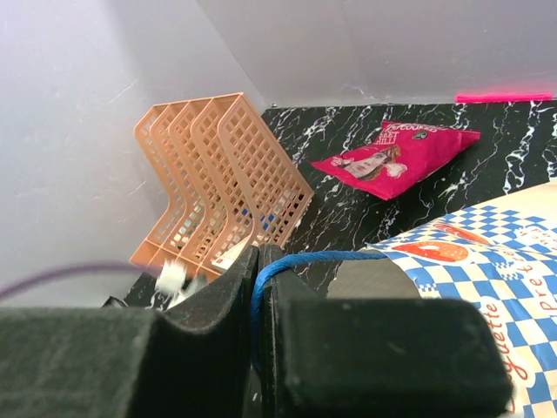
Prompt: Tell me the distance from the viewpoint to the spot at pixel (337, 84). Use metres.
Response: 0.870 m

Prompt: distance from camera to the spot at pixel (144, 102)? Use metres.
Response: 0.856 m

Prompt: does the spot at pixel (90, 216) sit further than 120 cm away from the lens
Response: No

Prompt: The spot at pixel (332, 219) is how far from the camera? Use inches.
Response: 26.3 in

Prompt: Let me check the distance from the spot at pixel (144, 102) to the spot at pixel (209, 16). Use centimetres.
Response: 30.5 cm

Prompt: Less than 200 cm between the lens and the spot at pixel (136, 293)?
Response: Yes

